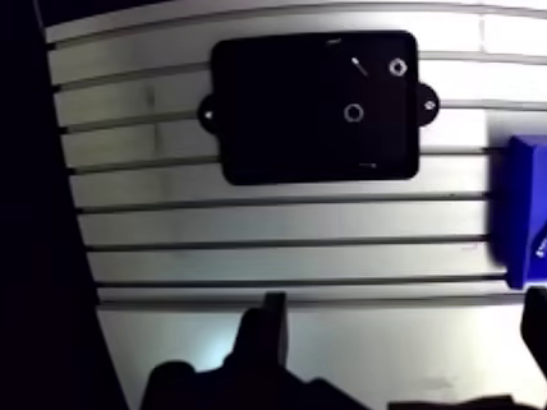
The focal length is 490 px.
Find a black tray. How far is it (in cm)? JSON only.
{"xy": [280, 114], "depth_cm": 48.0}
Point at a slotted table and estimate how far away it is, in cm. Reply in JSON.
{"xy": [293, 224], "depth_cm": 53.2}
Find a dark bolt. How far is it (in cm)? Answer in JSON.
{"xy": [543, 236], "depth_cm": 51.6}
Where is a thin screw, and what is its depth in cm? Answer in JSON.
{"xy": [359, 60], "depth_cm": 45.4}
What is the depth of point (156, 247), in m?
0.556
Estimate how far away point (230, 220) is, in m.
0.534
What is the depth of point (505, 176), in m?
0.498
